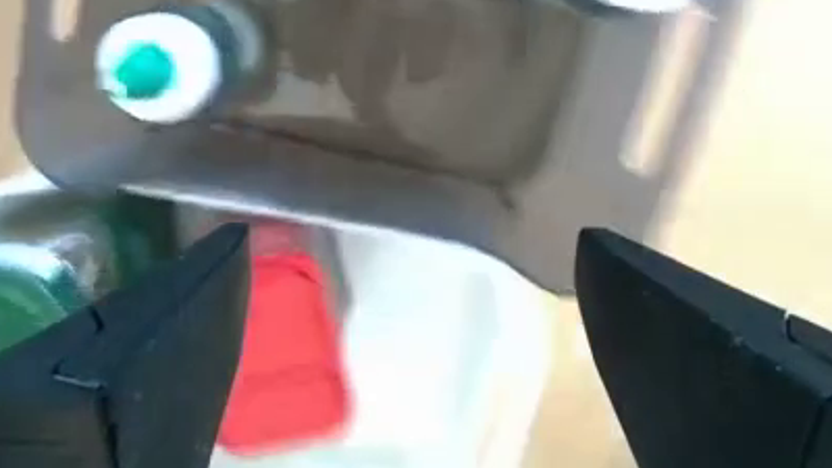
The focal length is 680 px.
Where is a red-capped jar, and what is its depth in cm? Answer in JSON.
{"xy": [283, 350], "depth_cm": 20.7}
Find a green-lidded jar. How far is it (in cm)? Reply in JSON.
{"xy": [11, 286], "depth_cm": 17.8}
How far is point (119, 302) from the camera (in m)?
0.076
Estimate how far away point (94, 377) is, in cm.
6.0
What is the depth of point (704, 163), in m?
0.282
